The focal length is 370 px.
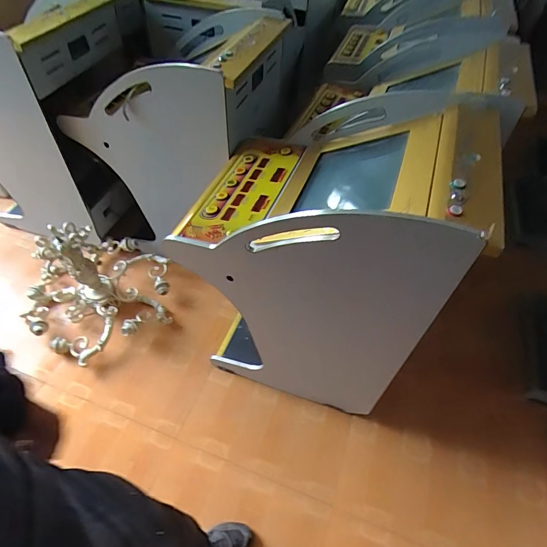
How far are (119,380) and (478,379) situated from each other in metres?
1.386

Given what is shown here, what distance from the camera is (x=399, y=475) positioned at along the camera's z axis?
47.00 inches

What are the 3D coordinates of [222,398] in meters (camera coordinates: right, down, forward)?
(-0.180, 0.441, 1.321)

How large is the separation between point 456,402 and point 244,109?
4.181ft

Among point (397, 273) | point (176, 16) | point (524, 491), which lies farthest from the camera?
point (524, 491)

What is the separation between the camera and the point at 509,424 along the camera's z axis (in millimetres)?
1367

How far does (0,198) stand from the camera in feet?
5.460

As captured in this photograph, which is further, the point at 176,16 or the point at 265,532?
the point at 265,532

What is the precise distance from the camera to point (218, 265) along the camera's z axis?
3.038 feet

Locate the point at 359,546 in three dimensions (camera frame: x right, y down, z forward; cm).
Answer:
(24.6, 77.8, 106.5)

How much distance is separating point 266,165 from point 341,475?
38.14 inches

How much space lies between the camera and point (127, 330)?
1.343m

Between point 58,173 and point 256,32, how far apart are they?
1.000 metres

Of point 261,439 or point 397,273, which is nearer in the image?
point 397,273

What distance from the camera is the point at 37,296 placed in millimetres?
1476

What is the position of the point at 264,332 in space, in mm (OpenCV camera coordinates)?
(-26, 172, 1092)

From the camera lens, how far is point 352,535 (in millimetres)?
1080

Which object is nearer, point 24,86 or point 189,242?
point 189,242

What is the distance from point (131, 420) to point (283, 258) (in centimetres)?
85.1

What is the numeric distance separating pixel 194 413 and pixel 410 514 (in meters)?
0.747

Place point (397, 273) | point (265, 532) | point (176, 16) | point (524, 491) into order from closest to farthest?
point (397, 273)
point (176, 16)
point (265, 532)
point (524, 491)

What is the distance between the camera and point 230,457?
1216 millimetres

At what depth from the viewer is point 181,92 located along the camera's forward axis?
924 millimetres
